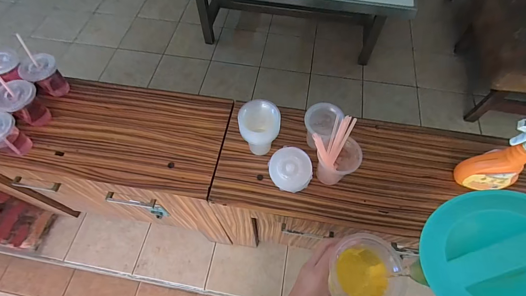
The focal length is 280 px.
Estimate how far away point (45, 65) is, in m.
0.701
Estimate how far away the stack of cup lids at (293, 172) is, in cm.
63.7
